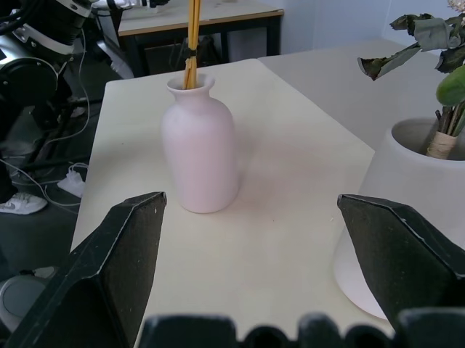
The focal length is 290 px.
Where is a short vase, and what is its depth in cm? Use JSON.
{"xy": [201, 155], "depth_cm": 27.5}
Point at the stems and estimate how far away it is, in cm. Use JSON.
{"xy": [192, 43], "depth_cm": 24.9}
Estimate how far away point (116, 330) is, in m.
0.06
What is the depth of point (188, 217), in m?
0.33
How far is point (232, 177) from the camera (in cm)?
31.3
